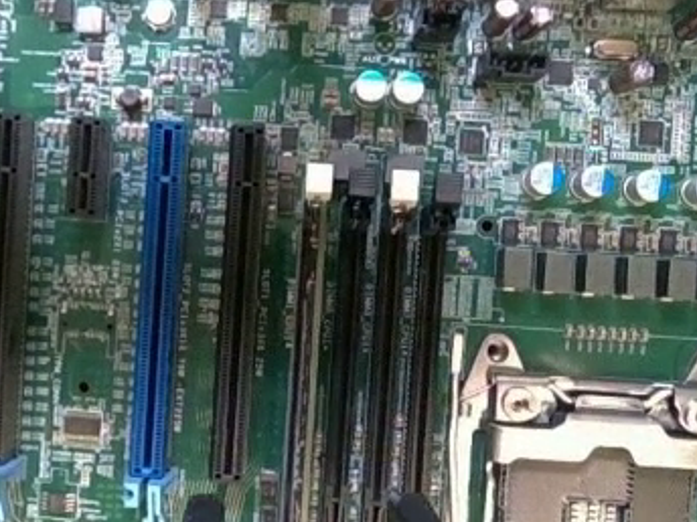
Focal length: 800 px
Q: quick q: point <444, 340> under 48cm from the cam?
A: yep
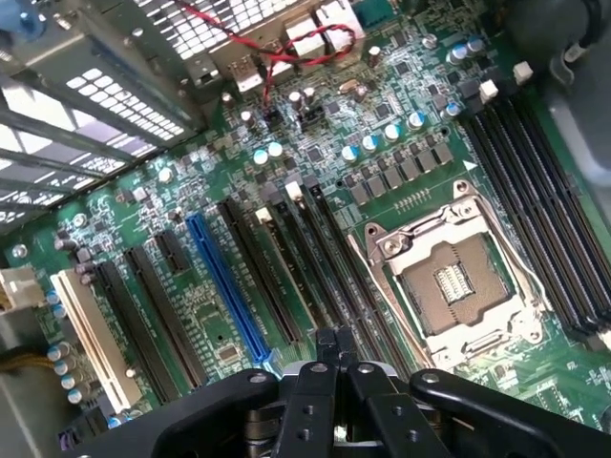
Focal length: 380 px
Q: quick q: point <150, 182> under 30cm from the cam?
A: yep
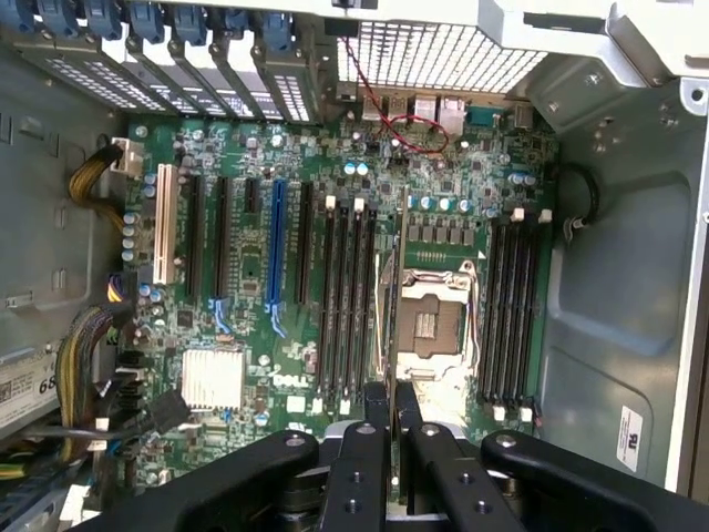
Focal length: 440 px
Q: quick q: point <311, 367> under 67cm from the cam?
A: yep
